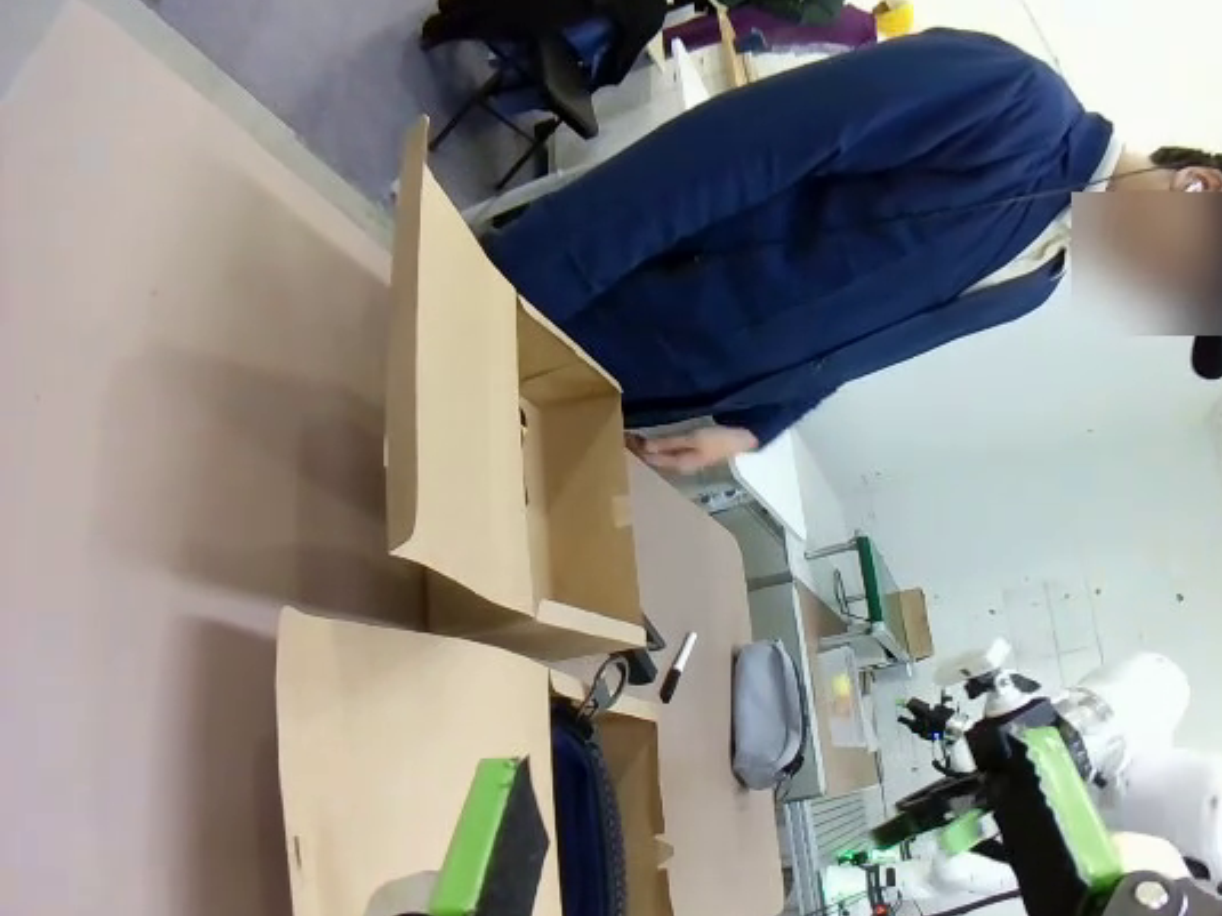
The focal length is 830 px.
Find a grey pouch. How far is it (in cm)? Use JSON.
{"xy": [768, 704], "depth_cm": 116.7}
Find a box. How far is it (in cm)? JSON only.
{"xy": [505, 423], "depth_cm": 51.9}
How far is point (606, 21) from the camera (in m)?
2.013
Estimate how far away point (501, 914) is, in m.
0.107
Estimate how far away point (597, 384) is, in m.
0.720
